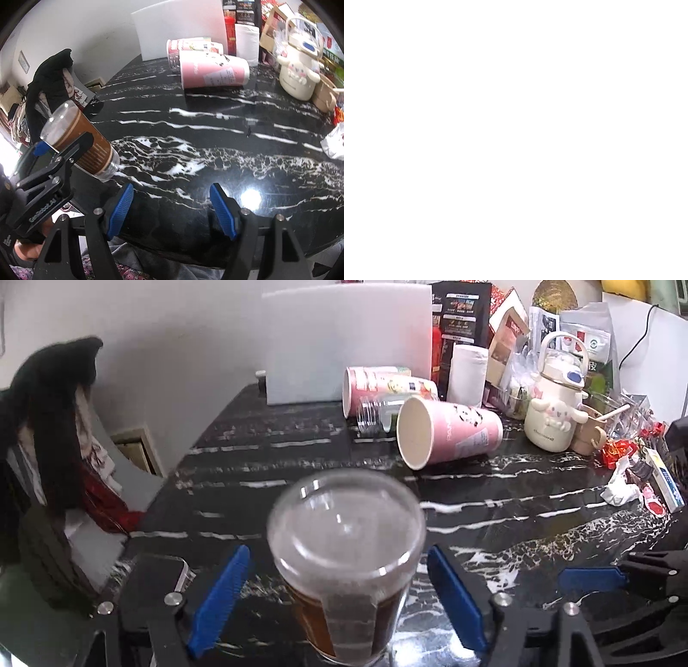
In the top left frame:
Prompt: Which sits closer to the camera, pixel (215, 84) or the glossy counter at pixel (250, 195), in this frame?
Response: the glossy counter at pixel (250, 195)

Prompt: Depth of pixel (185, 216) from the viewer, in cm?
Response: 13.8 centimetres

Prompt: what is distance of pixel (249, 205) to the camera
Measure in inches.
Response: 4.9 inches

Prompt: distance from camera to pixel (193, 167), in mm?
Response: 171 millimetres

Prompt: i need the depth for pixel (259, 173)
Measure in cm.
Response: 14.1 centimetres

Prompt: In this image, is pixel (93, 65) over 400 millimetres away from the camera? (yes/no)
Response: yes

